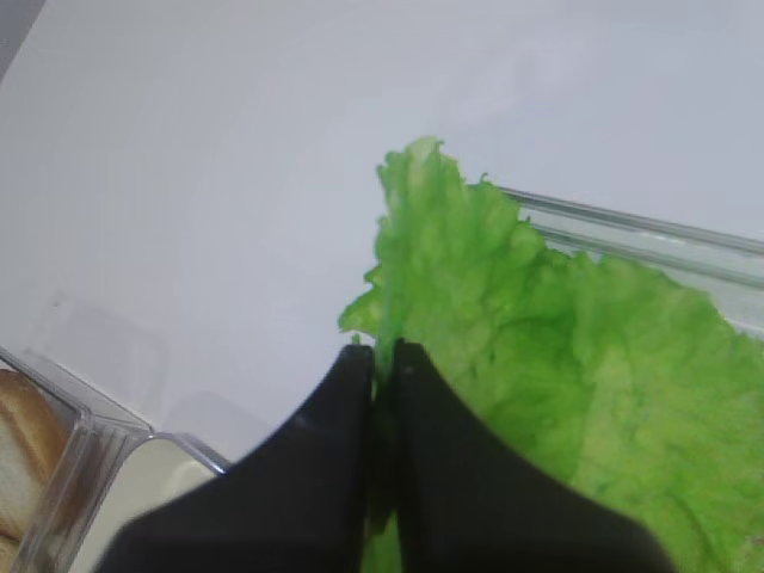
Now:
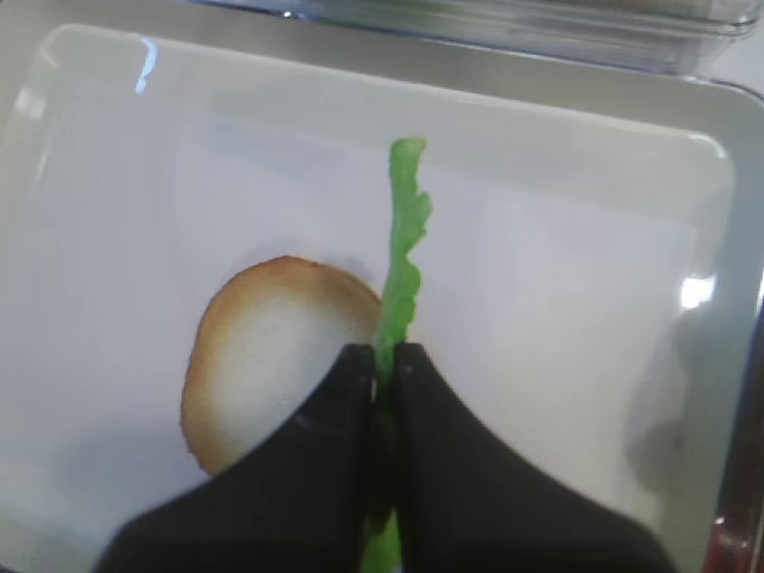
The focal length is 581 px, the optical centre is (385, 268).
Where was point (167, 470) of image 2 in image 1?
out of view
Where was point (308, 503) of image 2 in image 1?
on the gripper
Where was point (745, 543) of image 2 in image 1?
out of view
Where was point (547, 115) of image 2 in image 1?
out of view
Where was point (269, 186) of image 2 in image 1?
out of view
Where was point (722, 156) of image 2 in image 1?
out of view
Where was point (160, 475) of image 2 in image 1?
out of view
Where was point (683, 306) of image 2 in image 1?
out of view
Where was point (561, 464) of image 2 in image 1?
out of view
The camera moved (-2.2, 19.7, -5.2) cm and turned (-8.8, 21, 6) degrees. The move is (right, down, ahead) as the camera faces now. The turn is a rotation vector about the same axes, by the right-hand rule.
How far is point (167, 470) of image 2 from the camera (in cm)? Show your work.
Same point in image 1: out of view, so can't triangulate
Estimated depth ≈ 25.7 cm
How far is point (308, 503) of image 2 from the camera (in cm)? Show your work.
Same point in image 1: it moves with the camera, so can't triangulate
Estimated depth ≈ 6.1 cm
